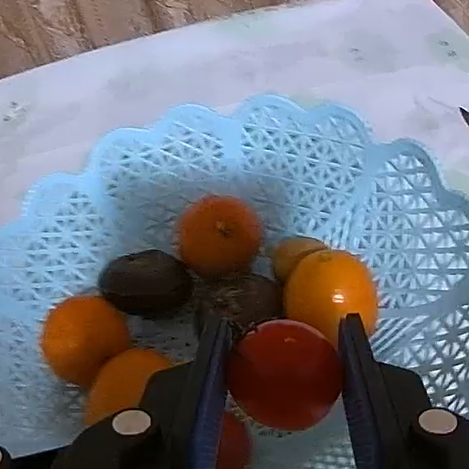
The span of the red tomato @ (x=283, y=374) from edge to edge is 1 inch.
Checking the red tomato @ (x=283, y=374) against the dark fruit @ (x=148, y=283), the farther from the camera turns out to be the dark fruit.
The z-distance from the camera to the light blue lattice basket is 9 inches.
